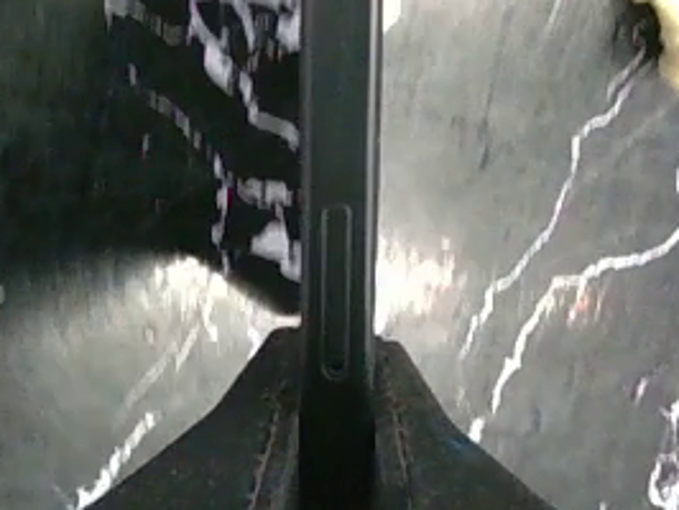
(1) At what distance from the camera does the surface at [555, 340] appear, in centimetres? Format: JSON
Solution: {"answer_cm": 20.4}
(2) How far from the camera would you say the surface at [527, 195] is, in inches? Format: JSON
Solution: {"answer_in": 7.4}
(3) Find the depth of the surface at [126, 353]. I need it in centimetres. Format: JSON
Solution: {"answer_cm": 17.4}
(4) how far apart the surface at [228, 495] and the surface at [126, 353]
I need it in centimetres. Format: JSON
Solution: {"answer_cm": 9.1}
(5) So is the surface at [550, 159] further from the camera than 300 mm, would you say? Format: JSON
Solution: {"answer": false}
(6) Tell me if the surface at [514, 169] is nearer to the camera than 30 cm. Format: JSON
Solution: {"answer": true}
